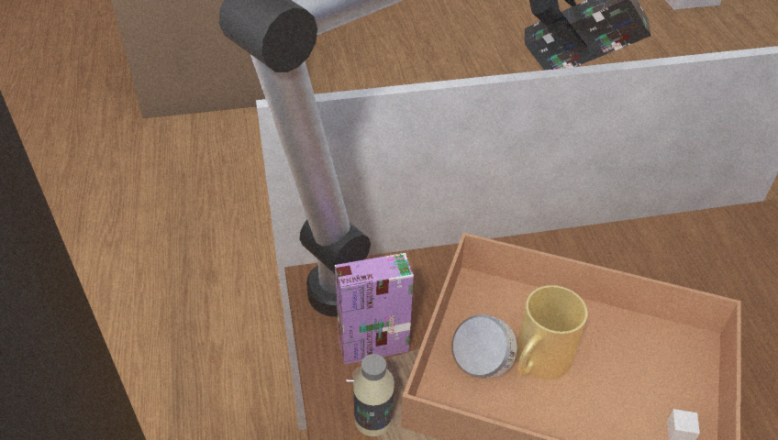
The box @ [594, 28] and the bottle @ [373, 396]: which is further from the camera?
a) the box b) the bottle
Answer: a) the box
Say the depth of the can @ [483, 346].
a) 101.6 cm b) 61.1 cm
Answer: a) 101.6 cm
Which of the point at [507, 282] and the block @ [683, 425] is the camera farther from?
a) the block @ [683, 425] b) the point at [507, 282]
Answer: b) the point at [507, 282]
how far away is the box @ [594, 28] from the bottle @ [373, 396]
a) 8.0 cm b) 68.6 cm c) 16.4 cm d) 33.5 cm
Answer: b) 68.6 cm
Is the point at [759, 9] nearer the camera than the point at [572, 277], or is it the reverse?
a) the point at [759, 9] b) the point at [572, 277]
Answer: b) the point at [572, 277]
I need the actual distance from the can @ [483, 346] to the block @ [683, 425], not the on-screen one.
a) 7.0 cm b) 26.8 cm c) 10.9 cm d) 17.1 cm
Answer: b) 26.8 cm
